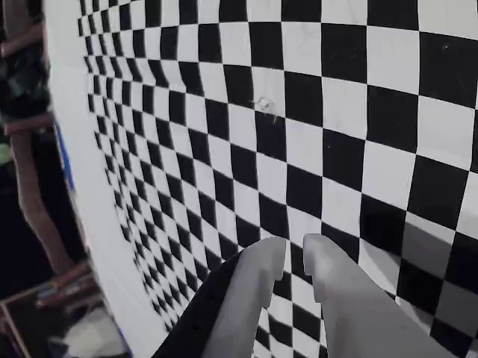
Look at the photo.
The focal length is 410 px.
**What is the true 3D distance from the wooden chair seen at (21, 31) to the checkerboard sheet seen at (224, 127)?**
It's about 21.5 inches.

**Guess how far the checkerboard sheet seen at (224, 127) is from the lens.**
Roughly 8.0 inches from the viewpoint.

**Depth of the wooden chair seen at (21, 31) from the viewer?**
It's roughly 20.3 inches from the lens.

